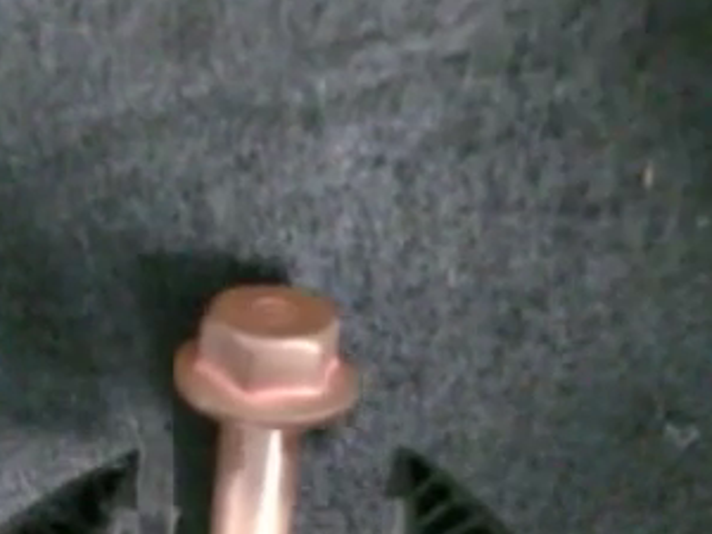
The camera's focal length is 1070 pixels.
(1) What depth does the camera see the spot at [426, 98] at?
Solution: approx. 0.120 meters
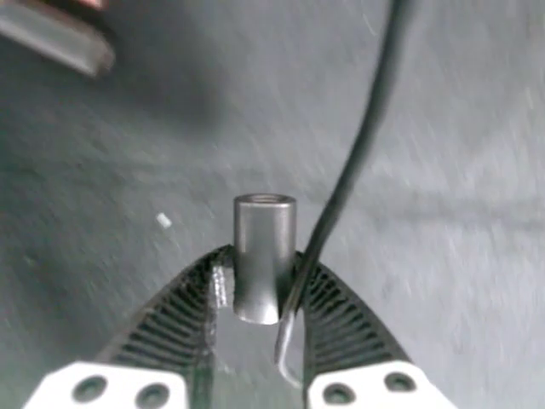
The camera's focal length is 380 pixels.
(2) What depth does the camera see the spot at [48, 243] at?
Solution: approx. 0.193 meters
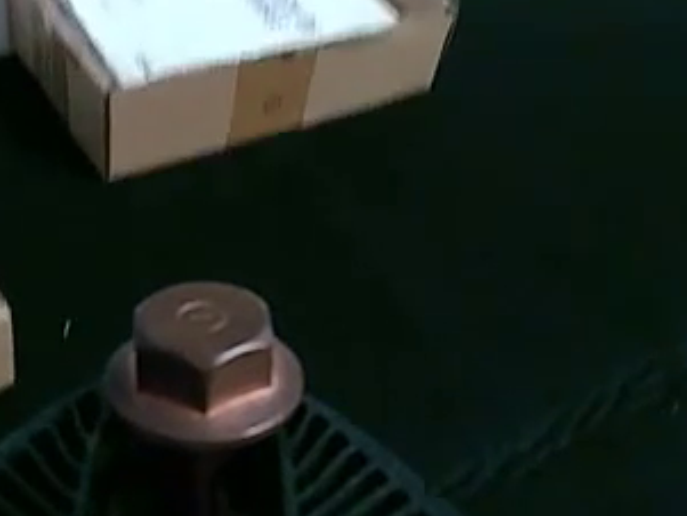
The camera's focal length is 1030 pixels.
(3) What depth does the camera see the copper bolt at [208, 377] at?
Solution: approx. 0.112 meters
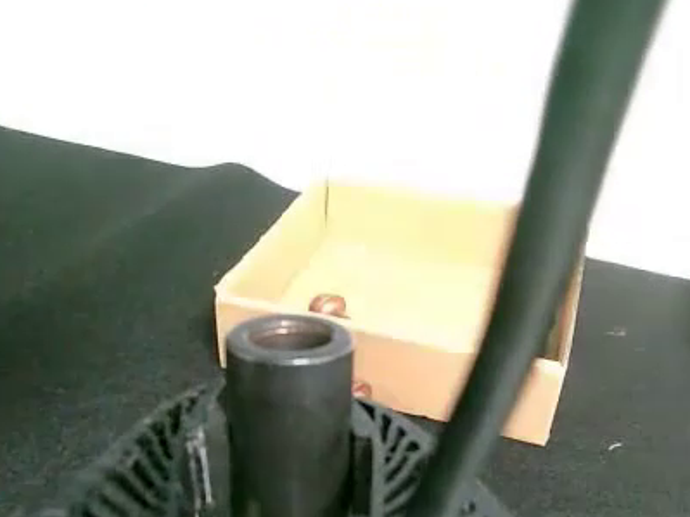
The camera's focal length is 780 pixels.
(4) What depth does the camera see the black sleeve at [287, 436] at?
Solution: approx. 0.109 meters
